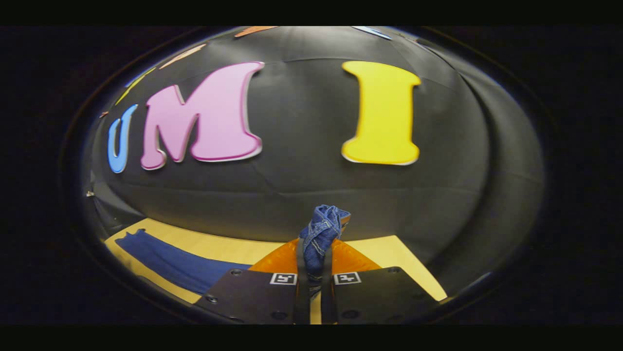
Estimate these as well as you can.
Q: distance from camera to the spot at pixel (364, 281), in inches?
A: about 2.4 inches
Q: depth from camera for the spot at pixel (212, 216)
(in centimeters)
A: about 59.2 centimeters
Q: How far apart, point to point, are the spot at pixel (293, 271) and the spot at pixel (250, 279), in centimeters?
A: about 3.0 centimeters
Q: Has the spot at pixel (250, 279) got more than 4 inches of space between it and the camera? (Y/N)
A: N
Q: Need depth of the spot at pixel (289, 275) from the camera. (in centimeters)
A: about 7.0 centimeters
